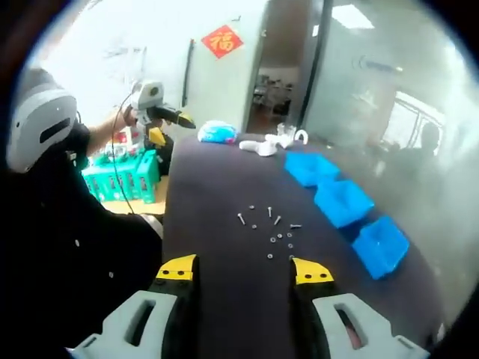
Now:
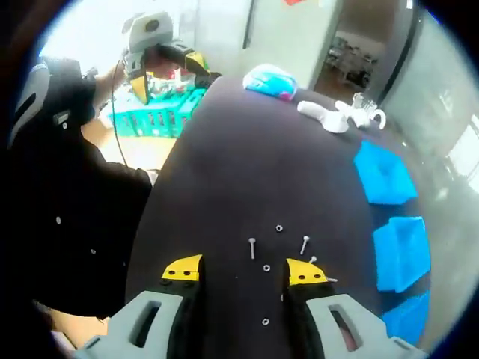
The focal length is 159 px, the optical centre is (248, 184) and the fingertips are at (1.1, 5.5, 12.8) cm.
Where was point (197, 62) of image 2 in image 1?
[188, 120]
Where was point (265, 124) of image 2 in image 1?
[223, 161]
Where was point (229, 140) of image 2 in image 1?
[205, 173]
